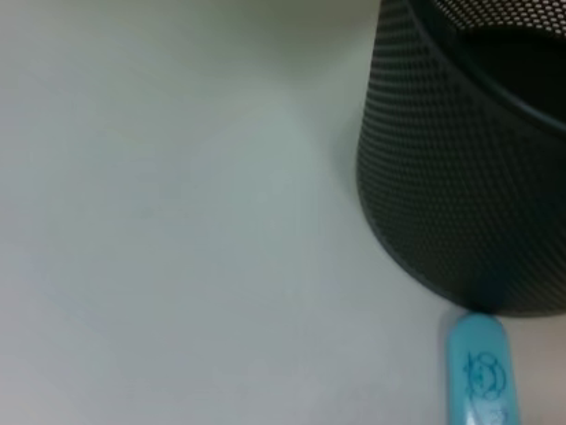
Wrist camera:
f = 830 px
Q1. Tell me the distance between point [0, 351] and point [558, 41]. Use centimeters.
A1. Somewhere around 16.6 centimeters.

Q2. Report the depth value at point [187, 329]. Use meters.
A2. 0.210 meters from the camera.

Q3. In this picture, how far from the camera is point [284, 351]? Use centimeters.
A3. Close to 20.8 centimeters.

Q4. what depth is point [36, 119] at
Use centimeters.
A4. Roughly 23.1 centimeters.

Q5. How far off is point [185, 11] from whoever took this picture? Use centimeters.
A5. About 24.2 centimeters.

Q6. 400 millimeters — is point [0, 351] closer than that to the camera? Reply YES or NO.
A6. YES

